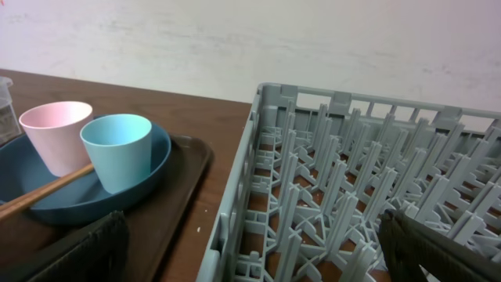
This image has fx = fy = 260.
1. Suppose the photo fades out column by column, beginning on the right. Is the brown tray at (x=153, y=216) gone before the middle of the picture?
No.
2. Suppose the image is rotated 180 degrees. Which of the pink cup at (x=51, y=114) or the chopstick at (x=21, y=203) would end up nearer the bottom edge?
The pink cup.
